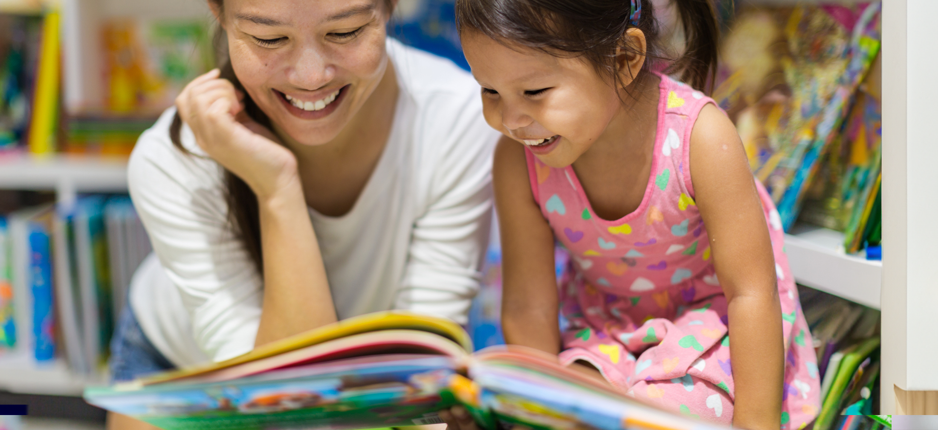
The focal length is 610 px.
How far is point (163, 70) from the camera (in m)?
1.425
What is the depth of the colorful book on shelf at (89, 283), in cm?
136.3
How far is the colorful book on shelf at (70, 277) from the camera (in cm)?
134.9
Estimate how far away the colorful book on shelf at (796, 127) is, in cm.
94.6
